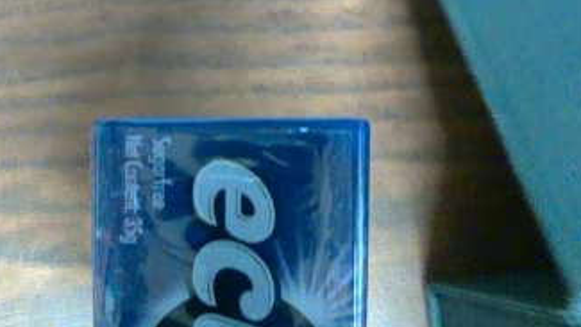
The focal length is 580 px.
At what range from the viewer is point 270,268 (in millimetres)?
78

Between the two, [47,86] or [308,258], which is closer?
[308,258]

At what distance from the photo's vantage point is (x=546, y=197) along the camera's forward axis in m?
0.13

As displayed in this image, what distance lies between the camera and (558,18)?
0.17m

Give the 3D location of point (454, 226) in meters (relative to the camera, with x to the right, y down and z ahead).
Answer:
(0.055, 0.021, 0.206)

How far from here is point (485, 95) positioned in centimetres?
14.8

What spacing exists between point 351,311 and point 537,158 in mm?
79

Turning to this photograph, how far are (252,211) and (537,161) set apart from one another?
8.6cm

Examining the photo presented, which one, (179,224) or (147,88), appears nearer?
(179,224)

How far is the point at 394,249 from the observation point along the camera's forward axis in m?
0.20

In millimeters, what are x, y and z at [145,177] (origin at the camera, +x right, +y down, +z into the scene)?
(-20, 2, 77)

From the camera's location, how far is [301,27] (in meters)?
0.20

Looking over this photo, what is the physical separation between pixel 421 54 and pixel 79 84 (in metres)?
0.12

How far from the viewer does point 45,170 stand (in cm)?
18.3

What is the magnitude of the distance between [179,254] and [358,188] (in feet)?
0.08

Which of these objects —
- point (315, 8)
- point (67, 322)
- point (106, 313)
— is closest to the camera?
point (106, 313)

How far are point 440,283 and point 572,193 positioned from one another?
0.236 feet

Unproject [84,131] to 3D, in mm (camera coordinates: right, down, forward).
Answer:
(-69, -11, 187)

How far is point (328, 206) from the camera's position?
7.8 cm

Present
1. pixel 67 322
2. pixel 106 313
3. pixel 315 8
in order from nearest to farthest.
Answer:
1. pixel 106 313
2. pixel 67 322
3. pixel 315 8

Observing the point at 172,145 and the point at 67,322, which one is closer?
the point at 172,145

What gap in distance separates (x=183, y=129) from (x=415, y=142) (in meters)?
0.14

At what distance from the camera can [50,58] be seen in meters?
0.19
